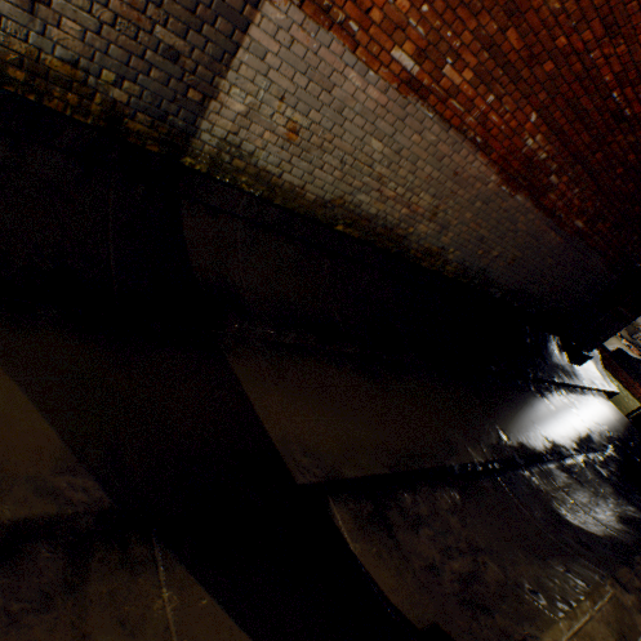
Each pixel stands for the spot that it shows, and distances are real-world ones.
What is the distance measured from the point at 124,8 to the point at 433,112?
121 inches

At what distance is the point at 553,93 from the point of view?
504 centimetres

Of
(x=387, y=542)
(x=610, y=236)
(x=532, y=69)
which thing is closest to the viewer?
(x=387, y=542)

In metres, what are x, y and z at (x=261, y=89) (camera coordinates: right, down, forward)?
(-0.53, -2.03, 3.84)

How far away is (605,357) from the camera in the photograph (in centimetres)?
2105

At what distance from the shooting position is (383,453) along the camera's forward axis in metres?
3.78

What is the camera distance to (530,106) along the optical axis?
16.7 ft

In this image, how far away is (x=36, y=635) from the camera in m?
1.46

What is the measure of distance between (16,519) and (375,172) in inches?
181

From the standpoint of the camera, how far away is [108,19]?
3100mm

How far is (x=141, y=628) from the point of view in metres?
1.64

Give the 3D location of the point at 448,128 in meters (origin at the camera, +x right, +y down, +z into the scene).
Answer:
(1.45, -2.15, 4.93)

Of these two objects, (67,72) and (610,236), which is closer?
(67,72)

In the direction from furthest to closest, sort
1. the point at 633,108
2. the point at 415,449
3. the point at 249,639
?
the point at 633,108
the point at 415,449
the point at 249,639

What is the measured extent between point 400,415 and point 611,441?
264 inches

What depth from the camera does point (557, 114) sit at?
532 cm

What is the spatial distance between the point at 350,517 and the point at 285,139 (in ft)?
11.6

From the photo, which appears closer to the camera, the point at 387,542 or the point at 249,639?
the point at 249,639

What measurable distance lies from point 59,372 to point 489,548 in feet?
11.5

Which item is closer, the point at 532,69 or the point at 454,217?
the point at 532,69

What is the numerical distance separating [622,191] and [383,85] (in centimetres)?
514

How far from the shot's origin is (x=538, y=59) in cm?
462

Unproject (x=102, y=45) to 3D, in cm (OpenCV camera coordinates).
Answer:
(-162, -201, 318)
